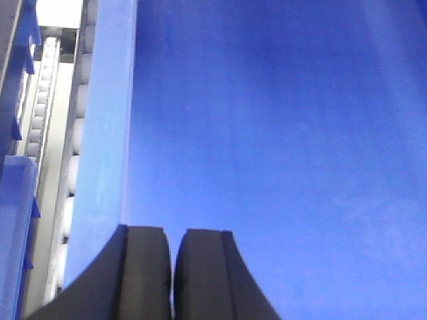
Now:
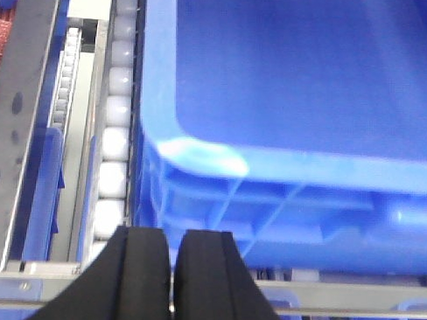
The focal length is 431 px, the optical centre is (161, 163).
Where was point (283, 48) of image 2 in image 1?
[277, 89]
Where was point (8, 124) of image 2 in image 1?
out of view
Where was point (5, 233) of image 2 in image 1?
out of view
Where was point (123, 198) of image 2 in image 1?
hidden
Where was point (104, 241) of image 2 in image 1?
out of view
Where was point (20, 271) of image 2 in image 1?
out of view
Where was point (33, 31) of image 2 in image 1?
out of view
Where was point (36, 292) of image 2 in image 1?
out of view
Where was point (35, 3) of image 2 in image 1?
out of view
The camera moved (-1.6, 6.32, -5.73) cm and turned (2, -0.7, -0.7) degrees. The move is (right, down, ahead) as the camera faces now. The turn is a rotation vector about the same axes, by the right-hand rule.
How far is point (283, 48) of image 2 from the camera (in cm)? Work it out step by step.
Same point in image 1: (277, 89)
Lens distortion: small
With the camera's turn undone = (277, 89) rotated by (-2, 0.7, 0.7) degrees = (283, 106)
Disparity in y = 106 - 48 = 58 px
Pixels from centre = 106 - 163 = -57 px
Depth = (focal length * move down - pixels from centre * move ahead) / disparity = (431 * 6.32 - (-57) * (-5.73)) / 58 = (2723.92 - 326.61) / 58 = 2397.31 / 58 = 41.3 cm
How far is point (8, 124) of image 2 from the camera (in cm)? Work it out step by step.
Same point in image 1: out of view, so can't triangulate
Depth ~ 32.0 cm
